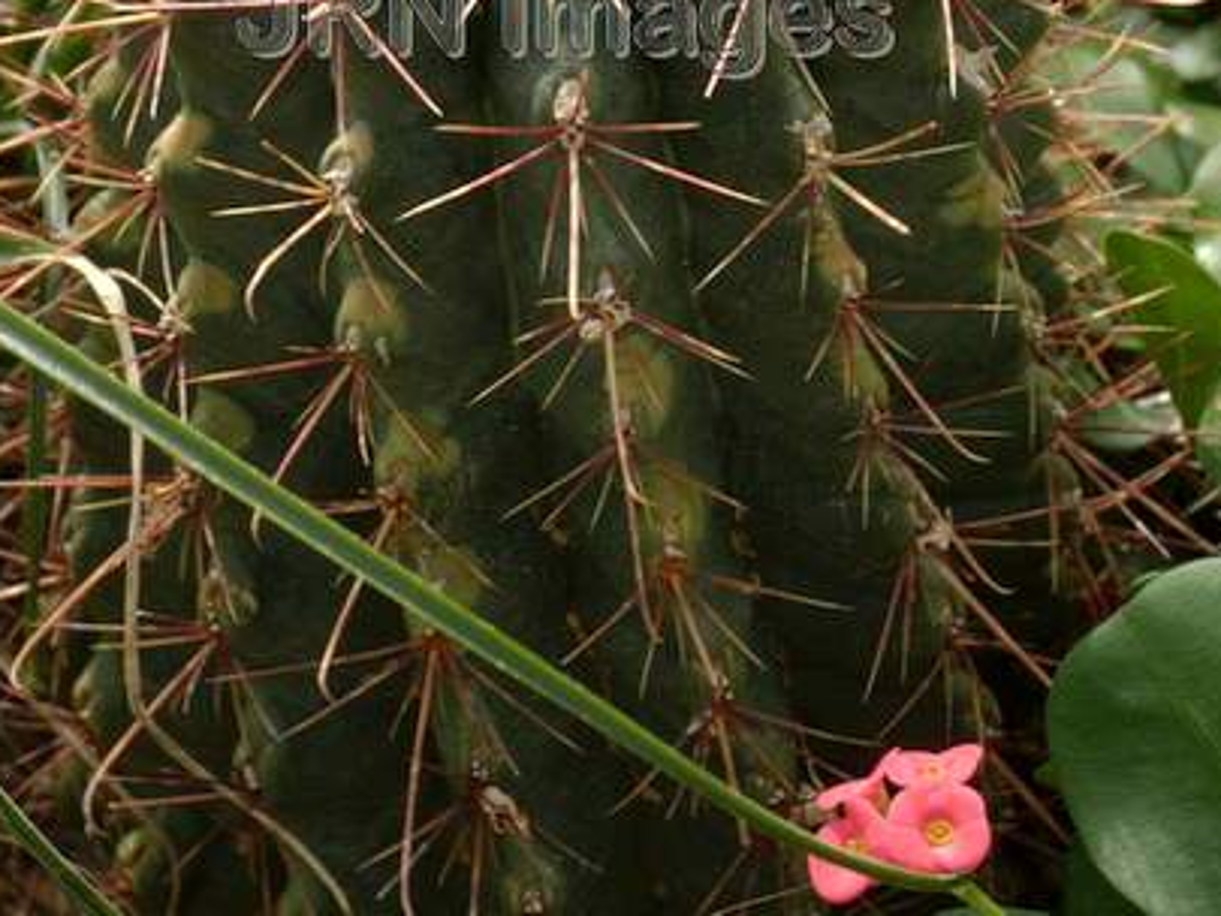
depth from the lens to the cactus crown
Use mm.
About 631 millimeters.
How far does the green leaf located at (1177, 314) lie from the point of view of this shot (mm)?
About 743 millimeters.
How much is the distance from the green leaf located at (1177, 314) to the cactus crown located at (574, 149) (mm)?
About 166 millimeters.
